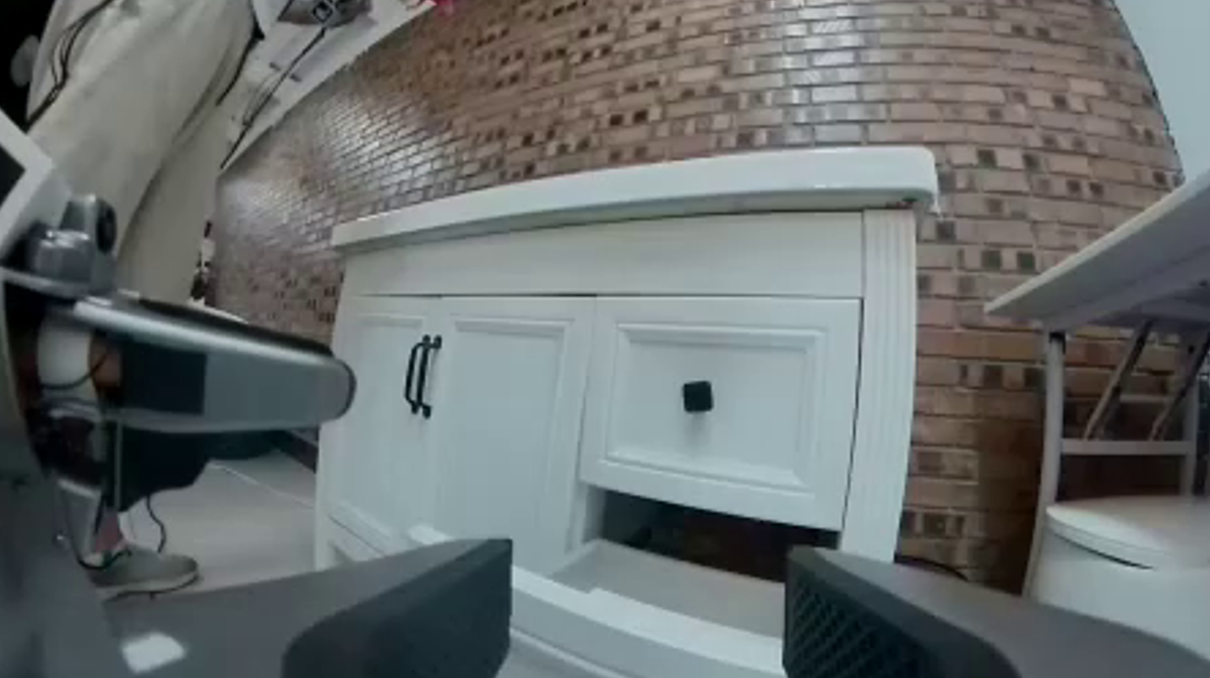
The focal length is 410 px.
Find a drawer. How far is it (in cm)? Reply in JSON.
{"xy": [715, 404], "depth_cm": 41.1}
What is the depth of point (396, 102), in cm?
175.3
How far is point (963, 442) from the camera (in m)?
0.67
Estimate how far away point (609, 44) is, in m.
1.17
